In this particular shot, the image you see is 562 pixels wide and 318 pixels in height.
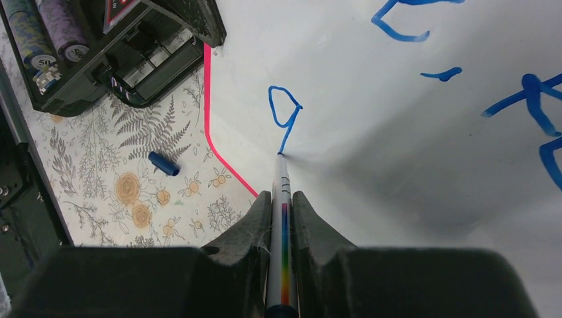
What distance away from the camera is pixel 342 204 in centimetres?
19.6

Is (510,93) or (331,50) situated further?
(331,50)

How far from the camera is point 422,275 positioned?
0.105ft

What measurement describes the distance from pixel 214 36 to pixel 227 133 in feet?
0.29

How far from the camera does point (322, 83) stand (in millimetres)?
141

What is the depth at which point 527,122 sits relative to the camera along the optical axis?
0.09 meters

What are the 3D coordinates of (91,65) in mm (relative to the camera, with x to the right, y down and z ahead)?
(-219, -111, 322)

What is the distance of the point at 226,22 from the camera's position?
0.553ft

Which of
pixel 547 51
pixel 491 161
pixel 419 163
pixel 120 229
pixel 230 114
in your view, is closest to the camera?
pixel 547 51

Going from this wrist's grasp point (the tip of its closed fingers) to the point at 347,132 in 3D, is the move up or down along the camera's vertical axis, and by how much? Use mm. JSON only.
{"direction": "up", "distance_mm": 34}

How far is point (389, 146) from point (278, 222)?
63 millimetres

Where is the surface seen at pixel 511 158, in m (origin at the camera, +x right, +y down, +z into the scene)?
(0.080, -0.002, 0.099)

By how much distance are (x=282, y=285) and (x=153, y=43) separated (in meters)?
0.34

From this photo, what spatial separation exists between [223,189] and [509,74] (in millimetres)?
270

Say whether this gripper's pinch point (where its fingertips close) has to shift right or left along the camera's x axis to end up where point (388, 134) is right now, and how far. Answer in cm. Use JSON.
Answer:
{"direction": "right", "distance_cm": 4.9}

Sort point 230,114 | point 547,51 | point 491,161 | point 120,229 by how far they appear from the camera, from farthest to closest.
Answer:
point 120,229 → point 230,114 → point 491,161 → point 547,51

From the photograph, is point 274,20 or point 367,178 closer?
point 274,20

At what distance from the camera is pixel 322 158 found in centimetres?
18.1

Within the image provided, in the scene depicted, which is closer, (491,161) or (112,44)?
(491,161)

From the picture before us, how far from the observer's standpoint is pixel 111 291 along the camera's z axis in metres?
0.03

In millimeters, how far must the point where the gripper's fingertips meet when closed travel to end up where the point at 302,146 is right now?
46

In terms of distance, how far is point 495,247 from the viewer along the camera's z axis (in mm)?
122

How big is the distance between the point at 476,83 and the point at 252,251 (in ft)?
0.29

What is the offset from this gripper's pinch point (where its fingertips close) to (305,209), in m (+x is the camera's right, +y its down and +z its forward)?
(0.009, 0.001, -0.033)

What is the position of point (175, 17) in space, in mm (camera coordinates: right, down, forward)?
(-68, -91, 178)

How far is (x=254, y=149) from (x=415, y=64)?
0.14 m

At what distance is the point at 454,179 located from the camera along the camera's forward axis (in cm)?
11.9
